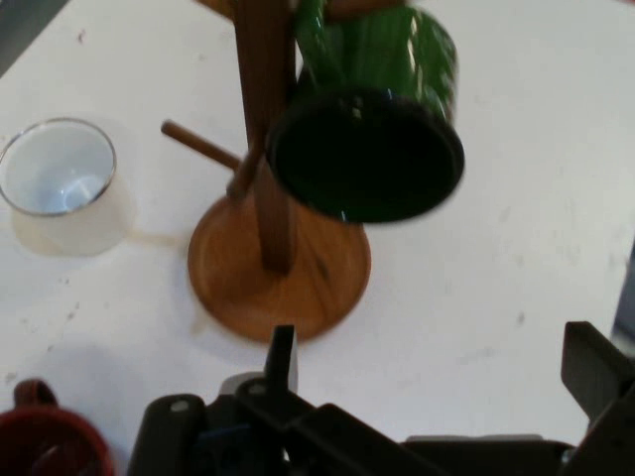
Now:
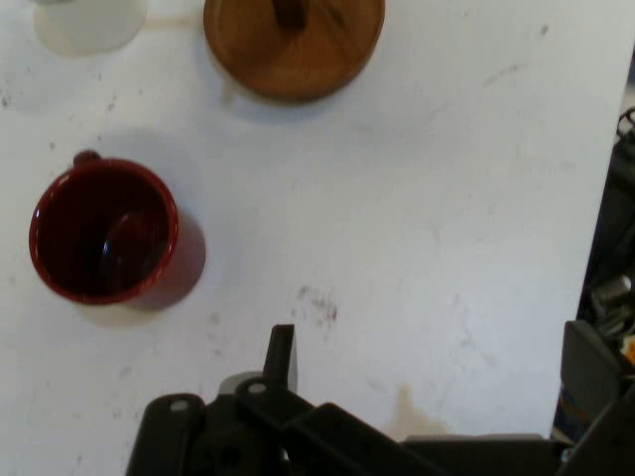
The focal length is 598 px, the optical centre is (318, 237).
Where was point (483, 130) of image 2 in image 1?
[453, 412]
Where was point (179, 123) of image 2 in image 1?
[139, 347]
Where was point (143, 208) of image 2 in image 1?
[77, 443]
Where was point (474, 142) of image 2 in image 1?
[443, 424]
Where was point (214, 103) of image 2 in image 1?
[182, 331]
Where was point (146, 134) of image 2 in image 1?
[101, 353]
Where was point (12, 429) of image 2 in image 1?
out of view
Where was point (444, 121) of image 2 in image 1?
[414, 395]
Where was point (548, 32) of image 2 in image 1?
[523, 320]
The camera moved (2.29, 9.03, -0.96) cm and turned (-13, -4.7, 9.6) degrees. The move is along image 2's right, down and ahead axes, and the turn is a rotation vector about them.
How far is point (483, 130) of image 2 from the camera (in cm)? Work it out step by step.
In image 1: (453, 412)
Lens distortion: small
Without the rotation = (453, 412) rotated by (13, 4.7, -9.6) degrees = (516, 246)
Shift in y = 246 - 130 = 116 px
Pixels from centre = 246 - 237 = 9 px
Depth = (focal length * move down - pixels from centre * move ahead) / shift = (598 * 9.03 - 9 * (-0.96)) / 116 = (5399.94 - (-8.64)) / 116 = 5408.58 / 116 = 46.6 cm
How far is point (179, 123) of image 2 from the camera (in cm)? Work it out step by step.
In image 1: (139, 347)
Lens distortion: small
Without the rotation = (139, 347) rotated by (13, 4.7, -9.6) degrees = (203, 233)
Shift in y = 233 - 123 = 110 px
Pixels from centre = 233 - 237 = -4 px
Depth = (focal length * move down - pixels from centre * move ahead) / shift = (598 * 9.03 - (-4) * (-0.96)) / 110 = (5399.94 - 3.84) / 110 = 5396.1 / 110 = 49.1 cm
